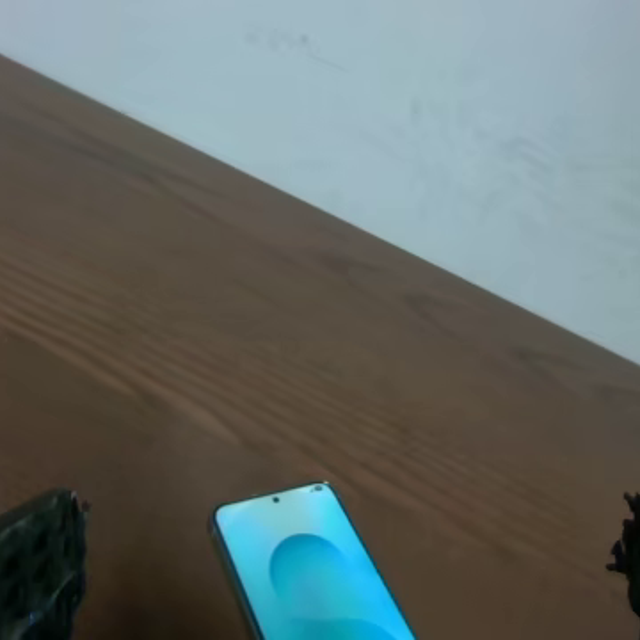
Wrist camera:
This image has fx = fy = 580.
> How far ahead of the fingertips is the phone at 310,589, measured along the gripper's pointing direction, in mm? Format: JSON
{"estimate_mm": 107}
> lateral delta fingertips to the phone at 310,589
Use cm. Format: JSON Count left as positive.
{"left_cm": 1.9}
